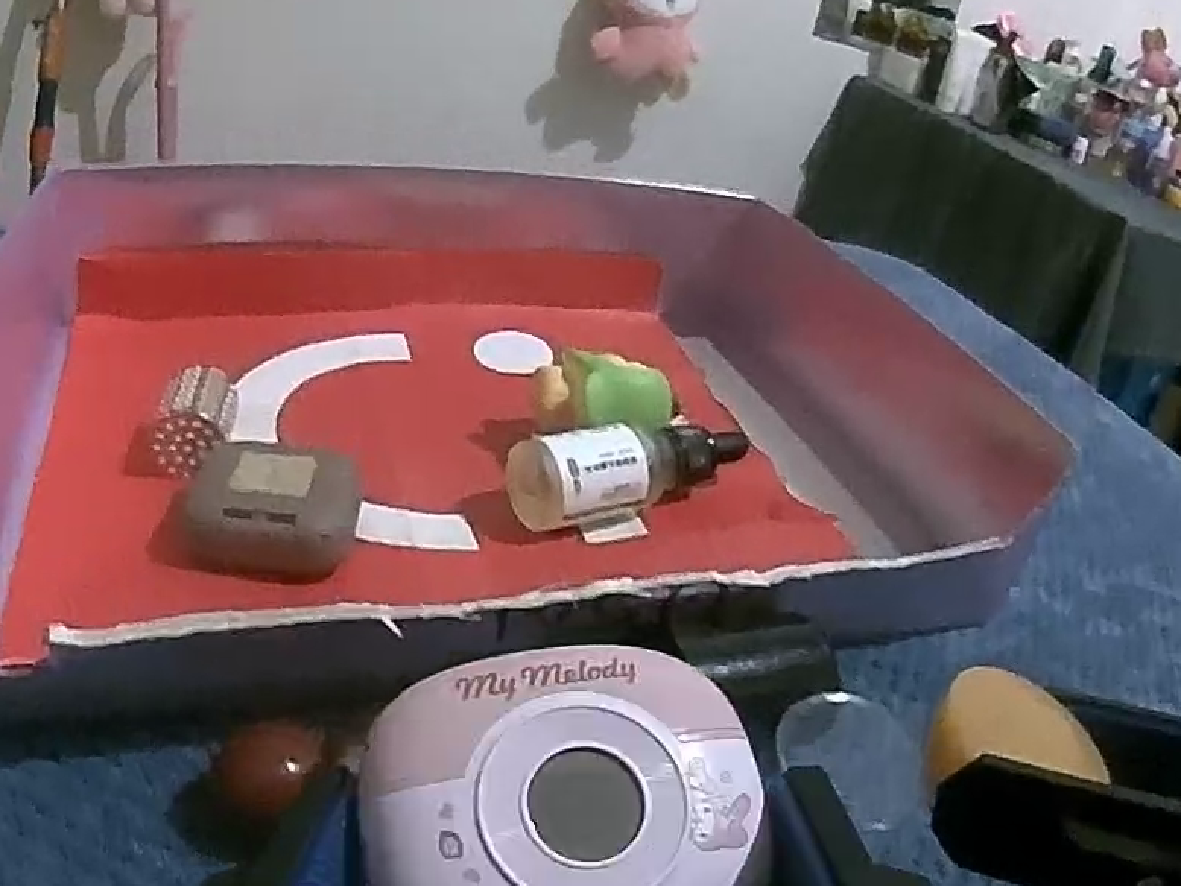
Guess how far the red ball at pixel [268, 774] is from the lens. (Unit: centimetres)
17.8 cm

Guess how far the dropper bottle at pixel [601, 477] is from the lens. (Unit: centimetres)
28.2 cm

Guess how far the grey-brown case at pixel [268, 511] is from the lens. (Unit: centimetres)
24.0 cm

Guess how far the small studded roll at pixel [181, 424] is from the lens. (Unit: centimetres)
27.1 cm

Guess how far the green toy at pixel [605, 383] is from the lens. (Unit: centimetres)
30.4 cm

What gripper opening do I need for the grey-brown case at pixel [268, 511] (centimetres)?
5.0 cm

